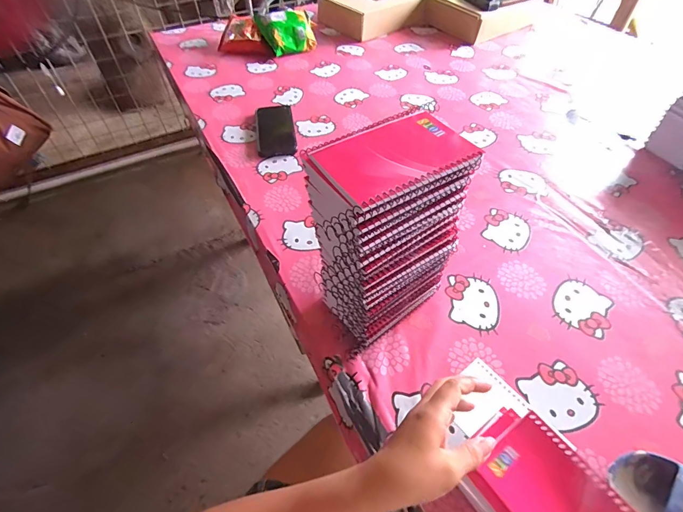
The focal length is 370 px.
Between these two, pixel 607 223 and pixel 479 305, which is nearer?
pixel 479 305

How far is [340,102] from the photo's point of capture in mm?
841

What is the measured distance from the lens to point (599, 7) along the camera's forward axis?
1697 mm

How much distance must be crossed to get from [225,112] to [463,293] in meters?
0.632

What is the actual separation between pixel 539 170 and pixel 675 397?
0.419m

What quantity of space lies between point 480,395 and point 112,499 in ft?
4.385

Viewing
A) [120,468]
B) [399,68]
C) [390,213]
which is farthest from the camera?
[120,468]

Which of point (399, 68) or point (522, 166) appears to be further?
point (399, 68)

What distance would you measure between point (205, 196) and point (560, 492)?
4.981 ft

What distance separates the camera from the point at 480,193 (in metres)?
0.640

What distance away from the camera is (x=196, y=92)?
857 mm

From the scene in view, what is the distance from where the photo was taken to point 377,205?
28.5 cm

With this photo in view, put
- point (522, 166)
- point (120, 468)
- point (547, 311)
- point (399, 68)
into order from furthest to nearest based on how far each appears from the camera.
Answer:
1. point (120, 468)
2. point (399, 68)
3. point (522, 166)
4. point (547, 311)

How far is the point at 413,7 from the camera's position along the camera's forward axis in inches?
42.50

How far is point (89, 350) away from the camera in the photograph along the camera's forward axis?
140.0 cm

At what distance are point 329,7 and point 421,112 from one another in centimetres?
93.0

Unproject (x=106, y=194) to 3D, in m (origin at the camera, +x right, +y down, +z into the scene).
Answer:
(-0.859, -0.225, 1.355)

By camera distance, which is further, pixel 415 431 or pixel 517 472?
pixel 517 472

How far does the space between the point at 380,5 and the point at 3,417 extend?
70.78 inches

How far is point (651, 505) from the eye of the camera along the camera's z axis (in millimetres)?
348

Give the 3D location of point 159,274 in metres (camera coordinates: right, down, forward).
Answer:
(-0.737, 0.075, 1.504)

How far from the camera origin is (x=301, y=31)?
0.965 m

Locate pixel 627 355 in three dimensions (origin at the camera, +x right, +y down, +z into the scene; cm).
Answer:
(35.6, 12.3, 45.4)
